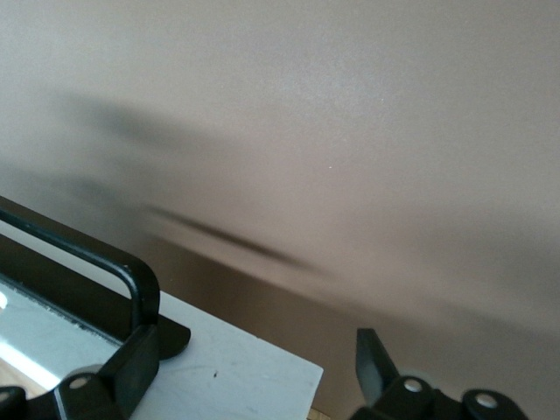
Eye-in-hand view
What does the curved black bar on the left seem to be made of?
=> It looks like smooth black plastic or coated metal.
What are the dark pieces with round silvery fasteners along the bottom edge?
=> parts of the gripper
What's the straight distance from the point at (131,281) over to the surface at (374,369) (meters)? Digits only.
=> 0.100
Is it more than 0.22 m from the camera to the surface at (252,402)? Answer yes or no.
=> No
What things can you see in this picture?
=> black gripper parts, a white flat-topped object, a curved black bar, a plain wall or surface
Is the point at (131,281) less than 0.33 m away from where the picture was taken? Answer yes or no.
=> Yes
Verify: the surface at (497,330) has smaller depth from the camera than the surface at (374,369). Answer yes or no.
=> No
